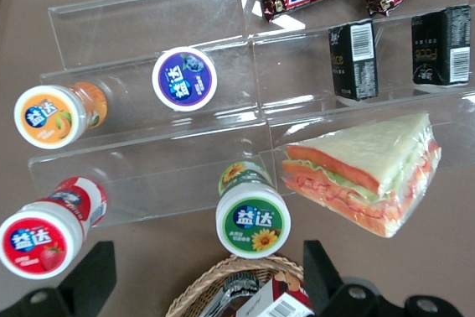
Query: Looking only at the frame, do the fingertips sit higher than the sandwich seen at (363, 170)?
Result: no
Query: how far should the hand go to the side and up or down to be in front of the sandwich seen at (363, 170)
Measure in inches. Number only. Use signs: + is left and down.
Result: -3.9, -0.7
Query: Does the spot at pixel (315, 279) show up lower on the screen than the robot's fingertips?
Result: yes
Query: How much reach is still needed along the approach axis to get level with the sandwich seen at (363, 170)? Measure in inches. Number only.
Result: 2.8
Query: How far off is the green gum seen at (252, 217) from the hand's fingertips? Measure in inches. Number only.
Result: 3.3
